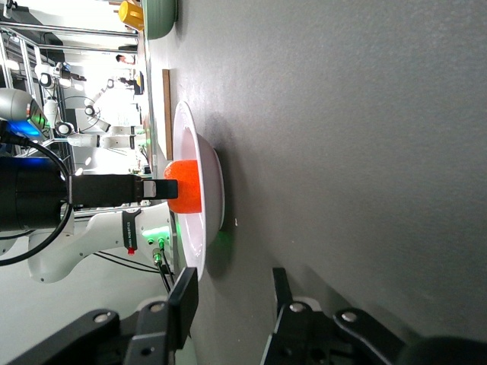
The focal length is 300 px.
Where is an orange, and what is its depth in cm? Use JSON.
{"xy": [187, 187], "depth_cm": 33.1}
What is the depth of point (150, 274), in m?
0.990
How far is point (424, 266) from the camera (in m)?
0.098
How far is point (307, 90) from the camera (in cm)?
15.8
